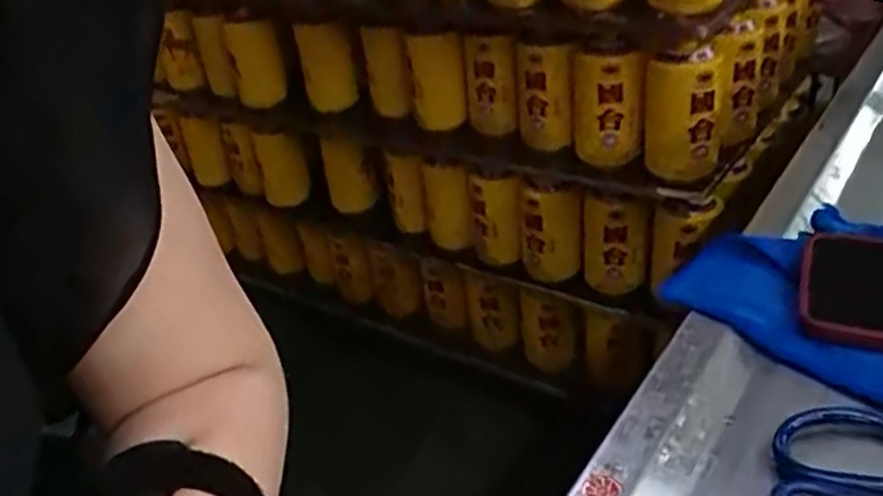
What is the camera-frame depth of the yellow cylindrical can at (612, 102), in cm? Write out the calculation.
Opposite edges: (609, 54), (607, 168)
True span parallel to the image plane ≈ 13.9 cm
Apparent span = √((609 − 607)² + (168 − 54)²) = 114 px
Focal length ≈ 780 px
Distance from the camera = focal length × true span ÷ apparent span = 780 × 13.9 ÷ 114 = 95.1 cm
